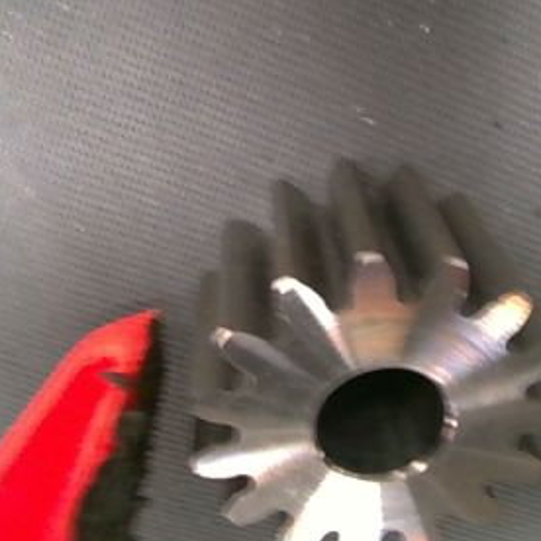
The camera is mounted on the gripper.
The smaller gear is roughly 0.040 meters across.
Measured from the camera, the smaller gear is 0.078 meters away.
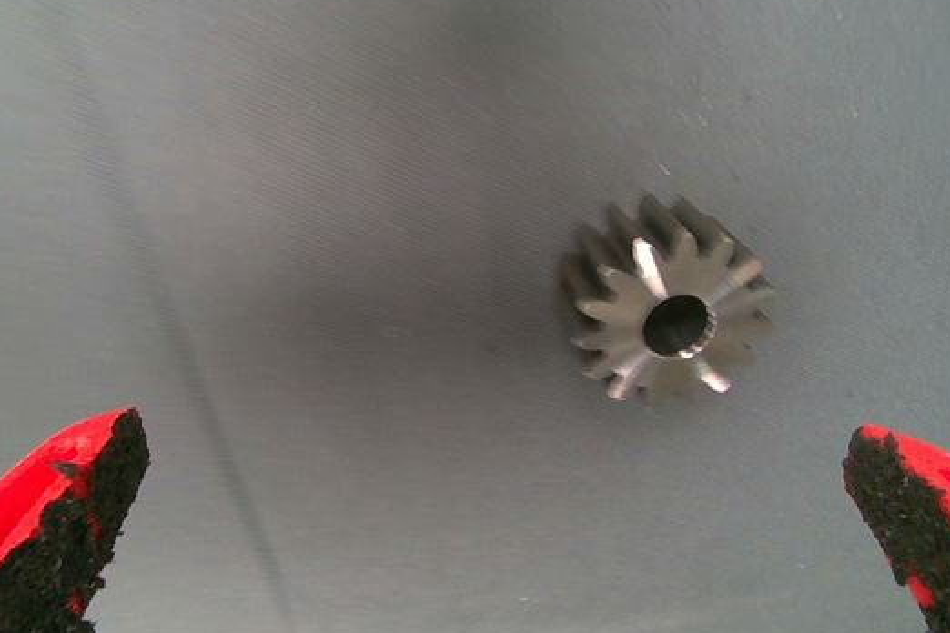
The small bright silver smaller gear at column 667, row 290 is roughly 0.042 meters across.
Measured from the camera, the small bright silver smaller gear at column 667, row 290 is 0.147 meters away.
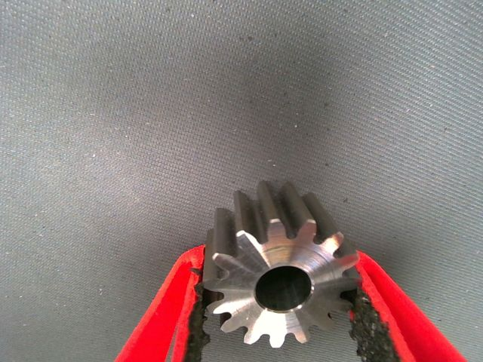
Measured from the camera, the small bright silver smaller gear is 0.071 meters away.
